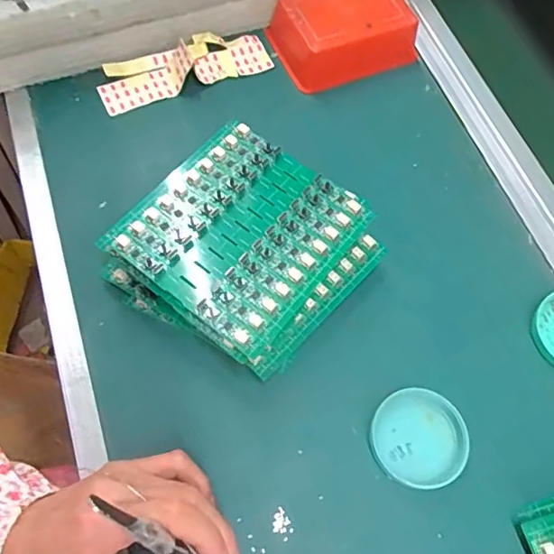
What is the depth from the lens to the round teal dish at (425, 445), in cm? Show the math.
Edge pixels: (419, 387), (419, 490)
Physical span across the line of sight ≈ 7.1 cm
Apparent span = 490 − 387 = 103 px
Focal length ≈ 520 px
Distance from the camera = focal length × physical span / apparent span = 520 × 7.1 / 103 = 35.8 cm
